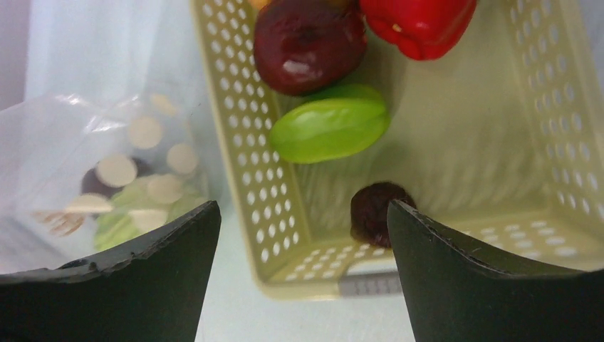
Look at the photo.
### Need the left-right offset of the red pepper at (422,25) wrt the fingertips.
Right: 7.1 centimeters.

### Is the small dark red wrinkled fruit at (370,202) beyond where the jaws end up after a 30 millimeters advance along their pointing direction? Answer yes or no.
Yes.

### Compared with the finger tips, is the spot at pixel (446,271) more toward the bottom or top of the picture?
Bottom.

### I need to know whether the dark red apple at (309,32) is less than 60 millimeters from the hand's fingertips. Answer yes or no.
No.

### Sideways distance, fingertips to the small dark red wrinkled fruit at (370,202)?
Right: 4.8 centimeters.

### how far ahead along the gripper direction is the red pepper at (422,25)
10.0 centimeters.

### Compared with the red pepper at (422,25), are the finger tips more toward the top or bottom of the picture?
Bottom.

